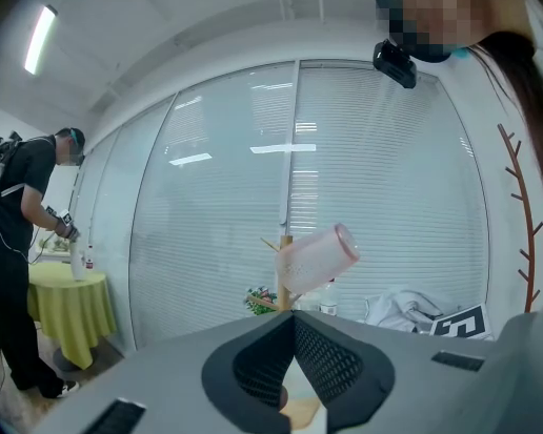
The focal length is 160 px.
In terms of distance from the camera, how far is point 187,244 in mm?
782

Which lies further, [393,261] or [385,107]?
[385,107]

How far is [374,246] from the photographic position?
0.546m

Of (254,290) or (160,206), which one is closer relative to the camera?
(254,290)

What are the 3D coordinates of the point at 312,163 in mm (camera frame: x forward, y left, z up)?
(691, -179, 247)

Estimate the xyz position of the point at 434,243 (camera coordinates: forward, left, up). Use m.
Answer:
(0.464, -0.688, -0.102)

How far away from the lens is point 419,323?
0.302m

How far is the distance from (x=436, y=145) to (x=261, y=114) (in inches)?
37.77

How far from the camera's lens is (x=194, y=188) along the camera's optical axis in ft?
2.750

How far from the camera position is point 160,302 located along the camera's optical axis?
0.778 metres

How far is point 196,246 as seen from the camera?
0.764 meters

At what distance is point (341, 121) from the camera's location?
69.5cm

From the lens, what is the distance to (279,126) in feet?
2.530

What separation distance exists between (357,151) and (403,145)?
25.2 centimetres

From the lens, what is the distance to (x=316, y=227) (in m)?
0.631

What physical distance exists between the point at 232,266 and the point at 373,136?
2.979ft

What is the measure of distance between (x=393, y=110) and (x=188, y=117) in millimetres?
1293

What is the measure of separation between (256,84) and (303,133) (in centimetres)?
56.0

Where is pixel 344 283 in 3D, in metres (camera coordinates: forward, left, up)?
(0.552, -0.285, -0.263)

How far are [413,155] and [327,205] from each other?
20.04 inches

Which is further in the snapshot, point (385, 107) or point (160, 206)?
point (160, 206)
